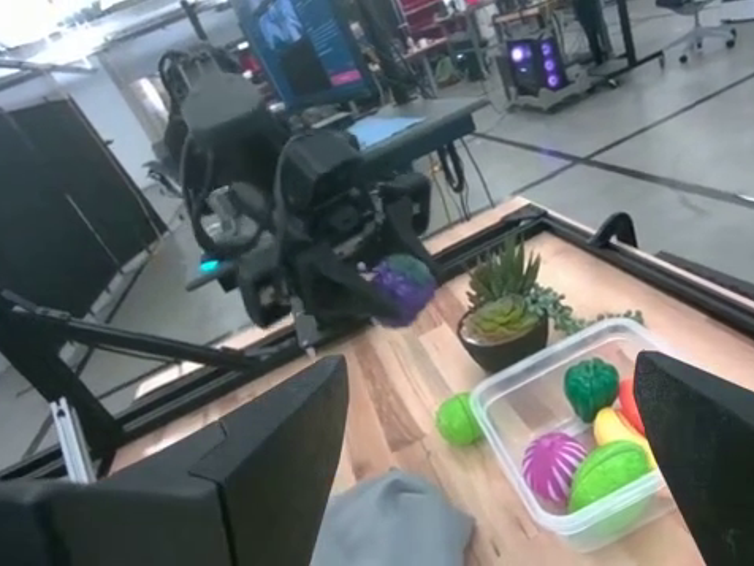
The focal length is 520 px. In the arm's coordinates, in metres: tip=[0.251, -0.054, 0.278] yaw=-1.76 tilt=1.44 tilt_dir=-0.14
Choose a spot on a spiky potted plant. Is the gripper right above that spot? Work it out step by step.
Spiky potted plant: at (506, 314)
Where the gripper would land: below the picture
Offset right in the picture ≈ -0.015 m
Offset up in the picture ≈ 0.370 m
Picture right, in the arm's axes = (cos(yaw), sin(yaw)) = (cos(-1.76), sin(-1.76)) = (-0.188, -0.982)
Picture up, in the arm's axes = (-sin(yaw), cos(yaw)) = (0.982, -0.188)
Move = offset right × picture right + offset up × picture up = -0.015 × (-0.188, -0.982) + 0.370 × (0.982, -0.188) = (0.366, -0.055) m
Goal = tip + move = (0.251, -0.054) + (0.366, -0.055) = (0.617, -0.109) m
Length of the move = √(0.366² + (-0.055)²) = 0.370 m
Lined up (within 0.02 m)? 0.370 ≥ 0.02, so no
